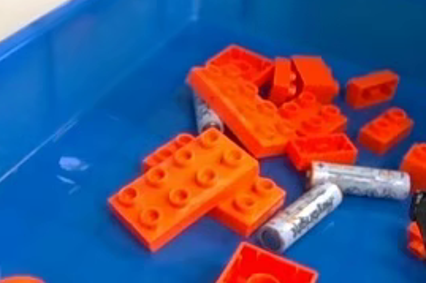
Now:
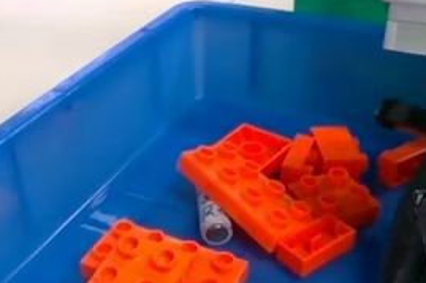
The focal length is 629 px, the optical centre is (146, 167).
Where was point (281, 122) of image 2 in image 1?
[265, 44]
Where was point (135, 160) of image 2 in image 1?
[140, 65]
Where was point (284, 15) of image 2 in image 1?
out of view
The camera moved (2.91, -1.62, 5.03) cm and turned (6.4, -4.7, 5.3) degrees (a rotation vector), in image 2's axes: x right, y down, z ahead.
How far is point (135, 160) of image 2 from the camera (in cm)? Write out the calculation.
In image 1: (140, 65)
Lens distortion: small
Corrected for the turn = (140, 65) rotated by (-6.4, 4.7, -5.3) degrees = (185, 135)
Parallax in x = 185 - 135 = 50 px
Pixels from centre = 185 - 146 = 39 px
Depth = (focal length · move right - pixels from centre · move ahead) / parallax = (629 · 2.91 - 39 · 5.03) / 50 = (1830.39 - 196.17) / 50 = 1634.22 / 50 = 32.7 cm
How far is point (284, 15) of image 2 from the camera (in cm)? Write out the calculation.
In image 1: out of view, so can't triangulate
Depth by eye ≈ 34.3 cm
